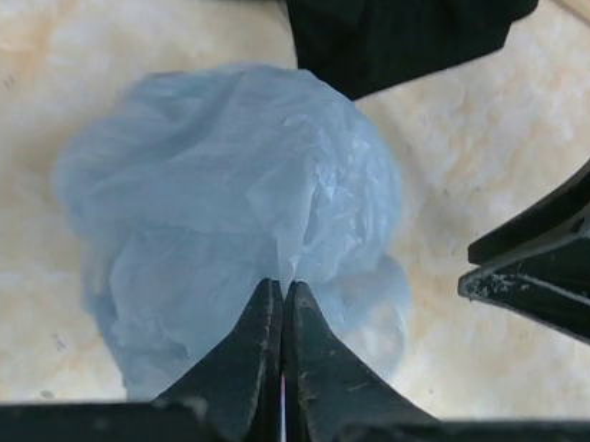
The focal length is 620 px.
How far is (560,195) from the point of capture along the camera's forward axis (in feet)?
1.054

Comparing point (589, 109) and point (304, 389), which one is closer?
point (304, 389)

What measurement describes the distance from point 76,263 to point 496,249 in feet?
0.744

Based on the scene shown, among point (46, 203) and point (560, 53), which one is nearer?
point (46, 203)

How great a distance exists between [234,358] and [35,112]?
0.263 m

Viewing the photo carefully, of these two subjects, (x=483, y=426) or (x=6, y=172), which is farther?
(x=6, y=172)

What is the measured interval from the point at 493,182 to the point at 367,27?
0.149 m

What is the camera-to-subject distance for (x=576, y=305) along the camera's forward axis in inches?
12.08

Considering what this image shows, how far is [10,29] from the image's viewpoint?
0.314 m

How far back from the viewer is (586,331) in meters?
0.307

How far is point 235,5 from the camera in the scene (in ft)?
1.218

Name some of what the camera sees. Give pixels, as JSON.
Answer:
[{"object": "bag", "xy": [226, 203]}]

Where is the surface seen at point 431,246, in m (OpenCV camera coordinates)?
(0.091, 0.017, 0.414)

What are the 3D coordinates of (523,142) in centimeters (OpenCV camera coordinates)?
(17.0, -5.9, 46.3)

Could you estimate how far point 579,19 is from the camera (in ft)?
1.659

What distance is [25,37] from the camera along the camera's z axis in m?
0.316

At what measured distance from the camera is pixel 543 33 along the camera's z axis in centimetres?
48.5

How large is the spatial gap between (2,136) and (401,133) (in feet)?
0.801
